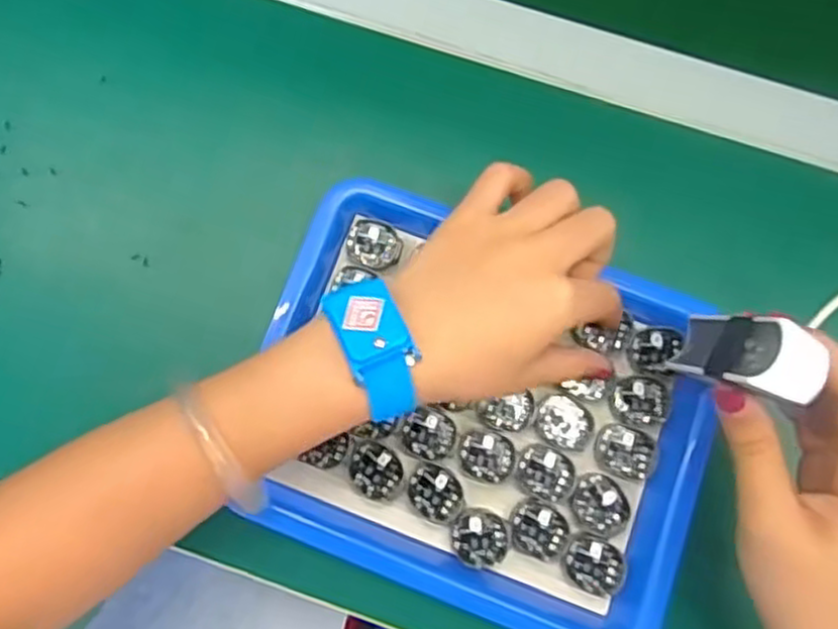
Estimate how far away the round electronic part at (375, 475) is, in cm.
35.9
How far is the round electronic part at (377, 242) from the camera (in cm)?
38.4
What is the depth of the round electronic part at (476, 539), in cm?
35.4
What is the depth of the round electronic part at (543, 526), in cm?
35.2
